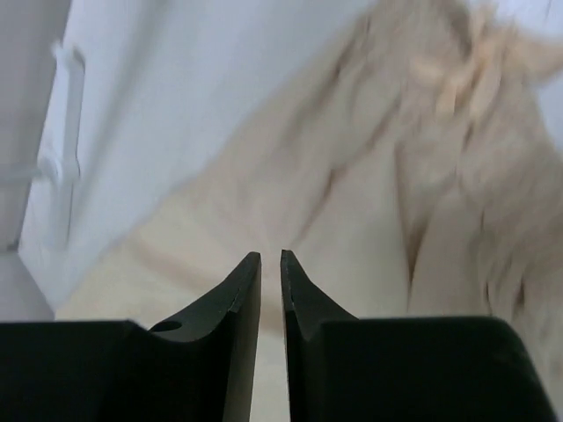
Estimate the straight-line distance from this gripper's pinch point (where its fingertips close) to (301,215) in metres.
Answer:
0.164

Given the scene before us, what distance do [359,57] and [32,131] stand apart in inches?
21.68

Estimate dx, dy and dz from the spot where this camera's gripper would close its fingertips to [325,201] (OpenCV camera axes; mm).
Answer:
(40, -29, 145)

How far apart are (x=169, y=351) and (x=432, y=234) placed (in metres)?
0.242

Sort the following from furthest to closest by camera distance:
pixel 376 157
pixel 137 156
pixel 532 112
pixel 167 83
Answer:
pixel 137 156 > pixel 167 83 > pixel 376 157 > pixel 532 112

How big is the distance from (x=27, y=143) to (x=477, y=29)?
0.649 metres

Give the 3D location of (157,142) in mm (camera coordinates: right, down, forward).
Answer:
(-141, -80, 390)

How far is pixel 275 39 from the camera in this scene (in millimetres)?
278

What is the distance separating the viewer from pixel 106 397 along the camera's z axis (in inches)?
1.22

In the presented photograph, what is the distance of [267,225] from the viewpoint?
0.335 m

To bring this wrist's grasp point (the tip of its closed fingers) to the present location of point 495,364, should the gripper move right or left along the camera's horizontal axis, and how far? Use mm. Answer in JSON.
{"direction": "right", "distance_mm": 24}

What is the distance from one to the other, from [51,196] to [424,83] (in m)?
0.535

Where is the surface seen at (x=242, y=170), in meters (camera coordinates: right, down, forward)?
(-0.039, -0.041, 0.334)

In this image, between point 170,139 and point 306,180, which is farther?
point 170,139

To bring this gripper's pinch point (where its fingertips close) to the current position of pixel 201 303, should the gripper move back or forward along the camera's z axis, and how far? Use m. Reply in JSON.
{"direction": "back", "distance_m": 0.059}

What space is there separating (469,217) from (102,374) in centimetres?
24.9

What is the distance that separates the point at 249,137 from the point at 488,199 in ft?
0.654

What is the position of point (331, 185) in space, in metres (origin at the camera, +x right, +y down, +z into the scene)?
(0.039, -0.023, 0.287)

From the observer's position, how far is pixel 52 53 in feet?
1.511

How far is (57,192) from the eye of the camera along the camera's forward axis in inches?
20.09

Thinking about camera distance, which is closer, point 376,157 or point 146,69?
point 376,157

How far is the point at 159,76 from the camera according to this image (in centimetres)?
36.0

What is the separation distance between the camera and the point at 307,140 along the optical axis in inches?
11.30

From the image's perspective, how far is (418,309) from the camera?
27.4cm

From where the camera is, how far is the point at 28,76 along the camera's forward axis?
46.7cm

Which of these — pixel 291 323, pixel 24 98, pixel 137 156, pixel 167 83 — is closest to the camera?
pixel 291 323

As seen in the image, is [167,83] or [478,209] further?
[167,83]
